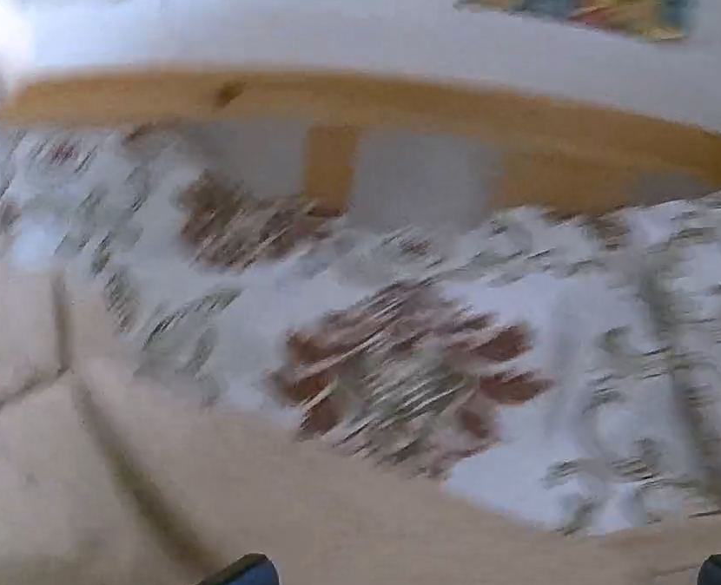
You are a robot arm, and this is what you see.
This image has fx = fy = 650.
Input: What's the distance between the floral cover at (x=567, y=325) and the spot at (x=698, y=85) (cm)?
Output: 39.5 cm
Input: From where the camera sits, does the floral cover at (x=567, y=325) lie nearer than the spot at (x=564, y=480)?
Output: no
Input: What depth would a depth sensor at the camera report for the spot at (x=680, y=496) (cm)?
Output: 28.0 cm
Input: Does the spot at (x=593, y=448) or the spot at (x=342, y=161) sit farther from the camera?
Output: the spot at (x=342, y=161)
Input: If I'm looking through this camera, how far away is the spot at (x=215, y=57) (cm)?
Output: 66.8 cm
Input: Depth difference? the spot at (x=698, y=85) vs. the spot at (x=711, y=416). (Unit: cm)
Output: 29.5 cm
